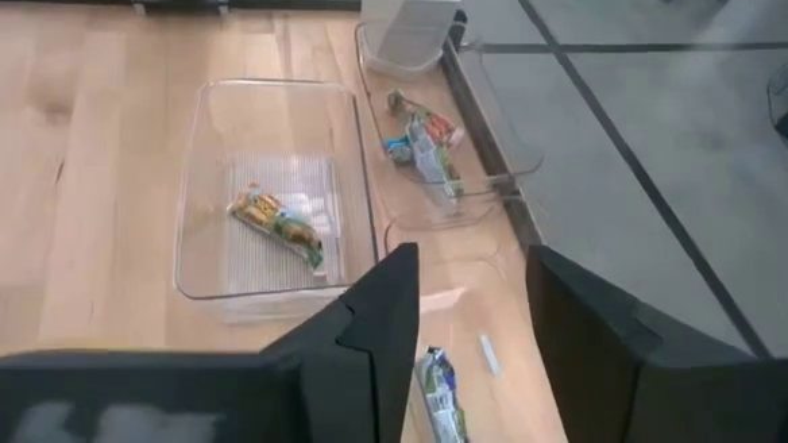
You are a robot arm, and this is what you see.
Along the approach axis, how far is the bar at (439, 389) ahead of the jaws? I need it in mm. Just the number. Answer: 232
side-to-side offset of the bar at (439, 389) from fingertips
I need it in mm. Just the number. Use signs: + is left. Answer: 4
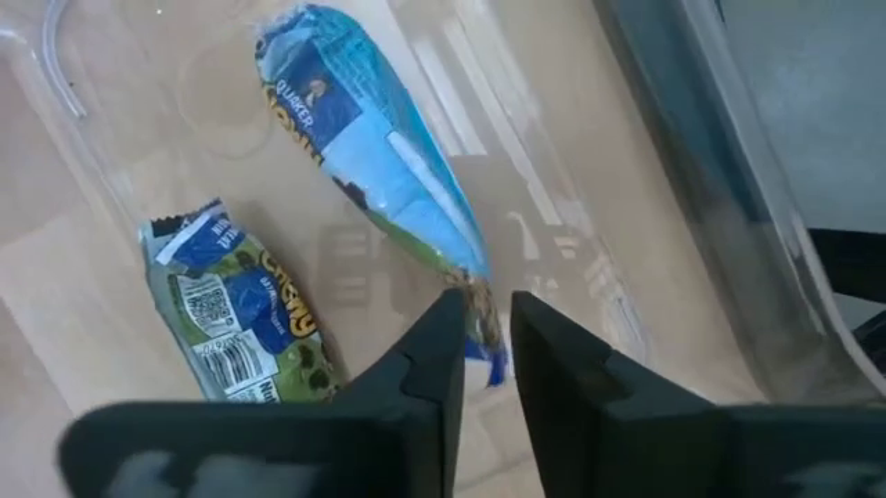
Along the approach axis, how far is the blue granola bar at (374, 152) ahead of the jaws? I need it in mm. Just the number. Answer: 29
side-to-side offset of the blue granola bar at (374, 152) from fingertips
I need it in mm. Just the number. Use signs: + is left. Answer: 30
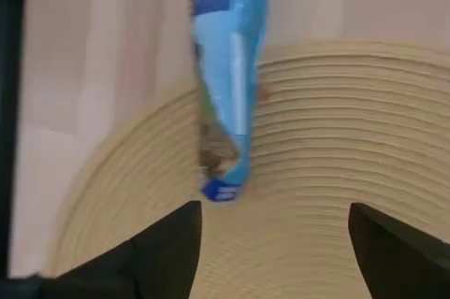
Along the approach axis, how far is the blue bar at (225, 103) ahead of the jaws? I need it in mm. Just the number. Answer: 40
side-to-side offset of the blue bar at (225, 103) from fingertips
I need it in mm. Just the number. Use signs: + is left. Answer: 22
